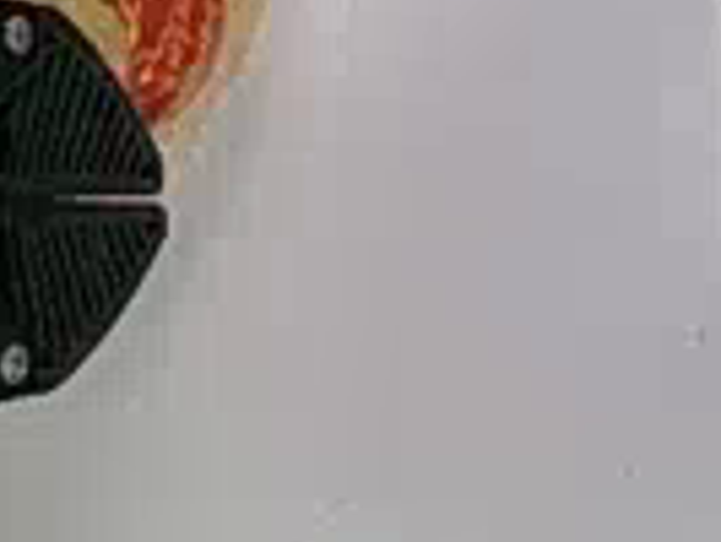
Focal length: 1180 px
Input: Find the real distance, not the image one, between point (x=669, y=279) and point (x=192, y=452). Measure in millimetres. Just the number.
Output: 217
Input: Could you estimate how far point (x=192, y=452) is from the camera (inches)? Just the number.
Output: 12.2
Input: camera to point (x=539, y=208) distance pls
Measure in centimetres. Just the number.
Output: 40.5
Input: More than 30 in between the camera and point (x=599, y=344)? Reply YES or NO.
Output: NO
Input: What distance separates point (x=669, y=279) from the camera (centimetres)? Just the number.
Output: 44.9
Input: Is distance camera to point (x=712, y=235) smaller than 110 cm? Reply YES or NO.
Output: YES
